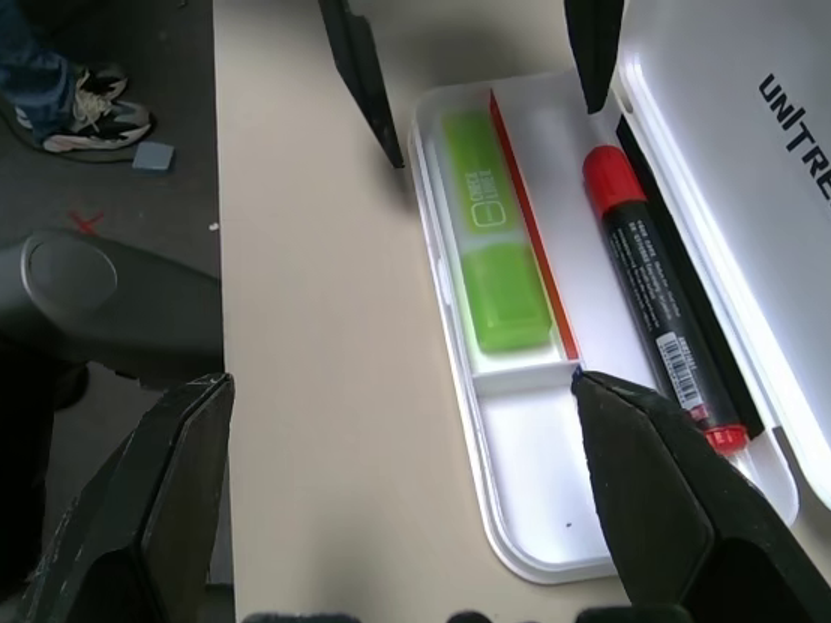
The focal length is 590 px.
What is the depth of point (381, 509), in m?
0.186
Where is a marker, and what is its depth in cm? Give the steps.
Pixel: (678, 353)
Opposite edges: (635, 313), (683, 293)
Size in the image = sqrt((683 - 635)**2 + (313 - 293)**2) = 52 px
Actual size ~ 1.6 cm
Distance = focal length * actual size / size in the image = 590 * 1.6 / 52 = 18.2 cm
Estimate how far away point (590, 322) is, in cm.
20.4
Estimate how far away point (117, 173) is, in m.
1.305
